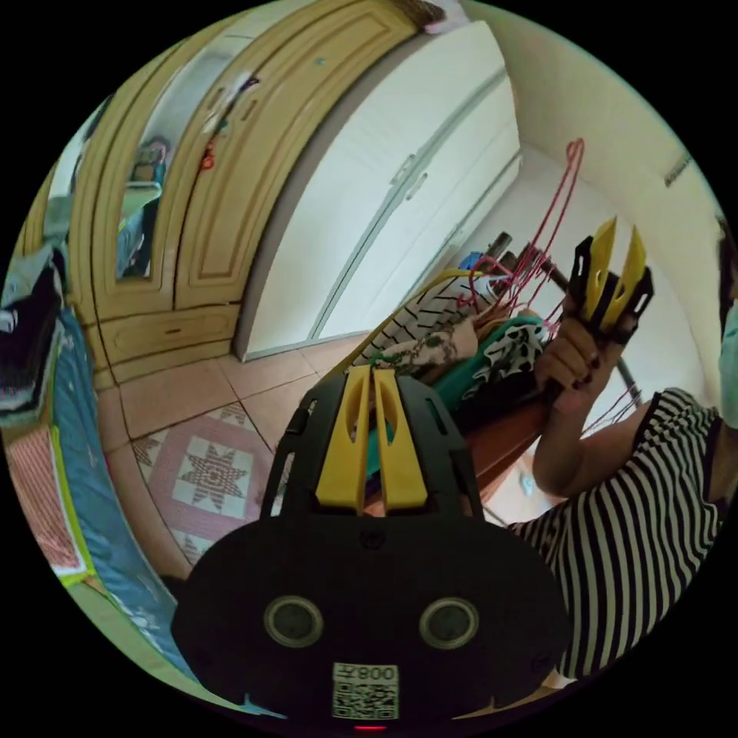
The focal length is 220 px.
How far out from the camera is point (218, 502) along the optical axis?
18.99 inches

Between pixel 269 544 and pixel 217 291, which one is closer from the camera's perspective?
pixel 269 544

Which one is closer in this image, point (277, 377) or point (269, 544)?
point (269, 544)

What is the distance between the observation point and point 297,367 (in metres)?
1.061

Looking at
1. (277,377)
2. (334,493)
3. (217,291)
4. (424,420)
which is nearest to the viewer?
(334,493)

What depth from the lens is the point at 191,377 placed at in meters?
0.675

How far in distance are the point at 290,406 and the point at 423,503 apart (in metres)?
0.909

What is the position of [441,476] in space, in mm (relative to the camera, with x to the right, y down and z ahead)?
(24, 34, 67)

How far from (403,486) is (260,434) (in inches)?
31.51

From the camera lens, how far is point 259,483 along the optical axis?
0.603 meters

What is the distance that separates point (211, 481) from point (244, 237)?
2.458 ft

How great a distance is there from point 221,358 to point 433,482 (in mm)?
1022

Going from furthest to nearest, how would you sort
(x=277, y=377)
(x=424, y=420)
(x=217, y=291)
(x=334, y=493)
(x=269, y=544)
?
1. (x=277, y=377)
2. (x=217, y=291)
3. (x=424, y=420)
4. (x=334, y=493)
5. (x=269, y=544)

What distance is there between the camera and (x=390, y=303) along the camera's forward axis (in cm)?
152.1

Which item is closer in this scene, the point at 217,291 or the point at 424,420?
the point at 424,420

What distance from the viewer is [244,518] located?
0.496m

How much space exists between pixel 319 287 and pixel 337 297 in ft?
0.543

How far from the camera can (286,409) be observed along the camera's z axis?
864 mm

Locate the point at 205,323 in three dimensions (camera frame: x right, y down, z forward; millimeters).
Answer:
(-605, -195, 632)

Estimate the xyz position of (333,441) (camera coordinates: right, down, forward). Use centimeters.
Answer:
(-1.5, 2.5, 7.9)

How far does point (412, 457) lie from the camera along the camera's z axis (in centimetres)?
7.4

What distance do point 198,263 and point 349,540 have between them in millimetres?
739

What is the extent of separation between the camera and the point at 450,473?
0.223ft
